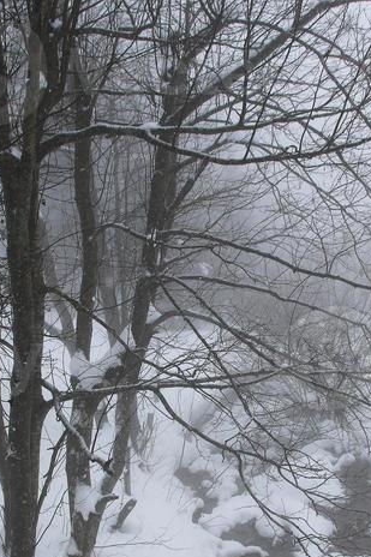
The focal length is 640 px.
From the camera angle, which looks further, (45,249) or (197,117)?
(197,117)

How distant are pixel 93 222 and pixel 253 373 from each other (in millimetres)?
2154

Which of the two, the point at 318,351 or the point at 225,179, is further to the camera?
the point at 225,179

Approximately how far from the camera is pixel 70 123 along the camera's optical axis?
4.95m

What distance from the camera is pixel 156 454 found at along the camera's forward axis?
11.9 m

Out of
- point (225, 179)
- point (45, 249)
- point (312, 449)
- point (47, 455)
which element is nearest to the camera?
point (45, 249)

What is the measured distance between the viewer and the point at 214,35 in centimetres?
380

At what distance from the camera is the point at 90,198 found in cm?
514

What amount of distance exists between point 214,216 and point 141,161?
9.49ft

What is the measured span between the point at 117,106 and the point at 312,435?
3094 millimetres

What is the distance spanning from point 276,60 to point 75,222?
2.19 metres

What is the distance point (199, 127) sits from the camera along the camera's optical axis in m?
3.54

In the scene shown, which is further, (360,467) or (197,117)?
(360,467)

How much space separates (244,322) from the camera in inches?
222

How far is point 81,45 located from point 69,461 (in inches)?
129

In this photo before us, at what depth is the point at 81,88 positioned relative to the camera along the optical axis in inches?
172

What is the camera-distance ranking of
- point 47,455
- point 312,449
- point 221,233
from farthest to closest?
point 312,449, point 47,455, point 221,233

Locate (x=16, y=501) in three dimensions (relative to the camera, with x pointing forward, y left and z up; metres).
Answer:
(3.96, 1.08, -1.42)

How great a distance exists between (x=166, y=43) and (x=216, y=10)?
25.8 inches

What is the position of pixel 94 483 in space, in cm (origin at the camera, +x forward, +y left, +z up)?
(583, 86, -192)

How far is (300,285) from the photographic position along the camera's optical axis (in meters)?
4.44

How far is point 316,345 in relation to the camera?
15.9 feet

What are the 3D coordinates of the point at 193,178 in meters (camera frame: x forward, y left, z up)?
(4.97, -0.07, 0.73)
